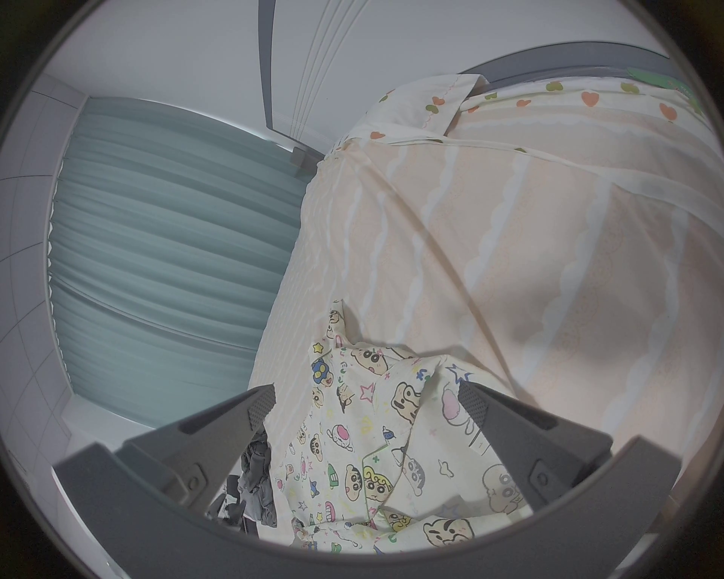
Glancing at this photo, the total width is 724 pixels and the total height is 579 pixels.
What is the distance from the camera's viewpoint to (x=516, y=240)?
5.31 inches

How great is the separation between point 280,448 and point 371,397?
525 mm

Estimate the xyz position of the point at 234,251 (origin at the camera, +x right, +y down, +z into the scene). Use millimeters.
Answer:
(-977, -291, 1324)

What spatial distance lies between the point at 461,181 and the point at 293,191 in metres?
1.507

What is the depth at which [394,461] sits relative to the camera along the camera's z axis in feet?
0.573

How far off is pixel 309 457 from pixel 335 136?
109.7 centimetres

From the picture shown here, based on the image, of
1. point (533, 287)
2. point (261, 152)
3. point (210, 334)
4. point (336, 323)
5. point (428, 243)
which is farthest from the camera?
point (210, 334)

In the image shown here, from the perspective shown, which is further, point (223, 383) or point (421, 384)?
point (223, 383)

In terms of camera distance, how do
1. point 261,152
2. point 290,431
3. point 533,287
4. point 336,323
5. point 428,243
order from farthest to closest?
1. point 261,152
2. point 290,431
3. point 336,323
4. point 428,243
5. point 533,287

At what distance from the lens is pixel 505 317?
0.440 ft

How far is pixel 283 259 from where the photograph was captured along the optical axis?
1.516 meters

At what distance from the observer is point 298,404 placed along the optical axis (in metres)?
0.447

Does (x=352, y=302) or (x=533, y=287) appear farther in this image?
(x=352, y=302)

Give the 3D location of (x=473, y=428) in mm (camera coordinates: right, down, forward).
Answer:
(93, 116, 129)

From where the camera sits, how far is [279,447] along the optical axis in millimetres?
500

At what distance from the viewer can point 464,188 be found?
0.173 meters

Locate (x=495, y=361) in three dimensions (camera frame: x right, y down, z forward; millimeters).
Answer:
(103, 55, 127)

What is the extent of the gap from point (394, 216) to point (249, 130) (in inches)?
61.28

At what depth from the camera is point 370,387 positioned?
0.231 meters

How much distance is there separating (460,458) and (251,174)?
171.3cm

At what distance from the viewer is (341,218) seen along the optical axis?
32.5 centimetres

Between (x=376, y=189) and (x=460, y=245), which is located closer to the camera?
(x=460, y=245)

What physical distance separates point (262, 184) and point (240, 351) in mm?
1437
